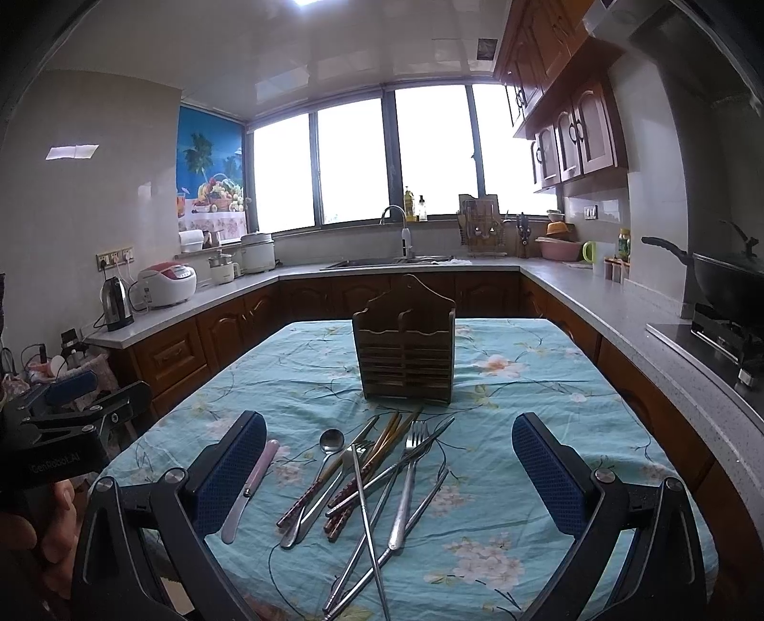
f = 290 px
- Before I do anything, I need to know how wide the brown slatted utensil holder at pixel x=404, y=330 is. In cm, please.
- 14.8 cm
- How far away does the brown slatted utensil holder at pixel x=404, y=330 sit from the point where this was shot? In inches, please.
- 16.7 in
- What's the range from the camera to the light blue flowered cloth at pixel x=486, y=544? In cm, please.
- 20.0 cm
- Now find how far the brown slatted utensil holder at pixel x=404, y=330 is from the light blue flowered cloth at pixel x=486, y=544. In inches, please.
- 11.8 in
